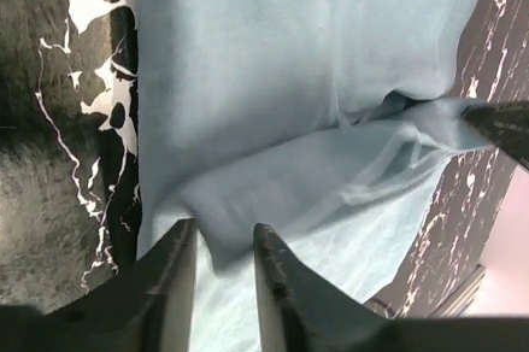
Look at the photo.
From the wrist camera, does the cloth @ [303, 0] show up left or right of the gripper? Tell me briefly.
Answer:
I'd say right.
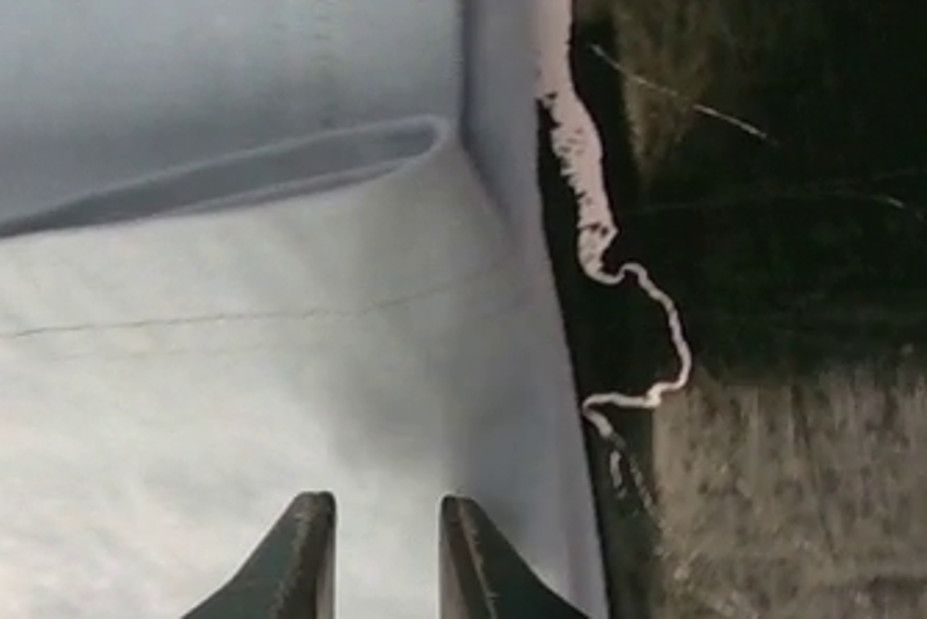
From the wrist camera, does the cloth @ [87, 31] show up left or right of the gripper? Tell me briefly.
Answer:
I'd say left.
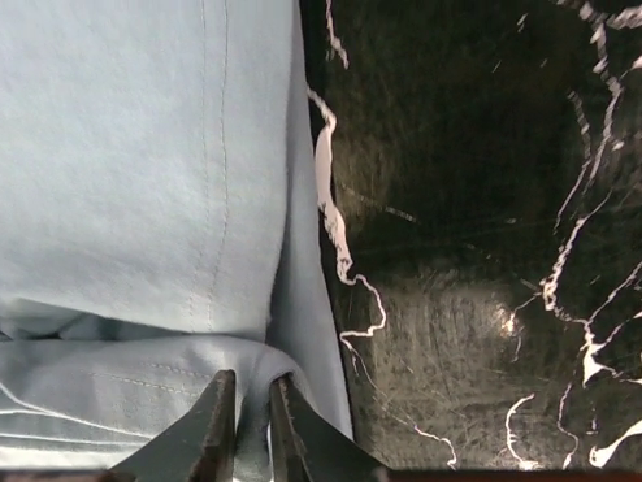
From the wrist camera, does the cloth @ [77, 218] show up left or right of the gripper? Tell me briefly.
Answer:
I'd say left.
